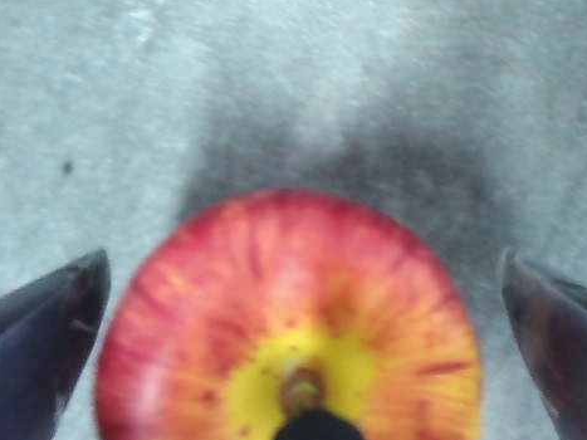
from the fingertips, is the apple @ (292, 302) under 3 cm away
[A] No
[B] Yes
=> A
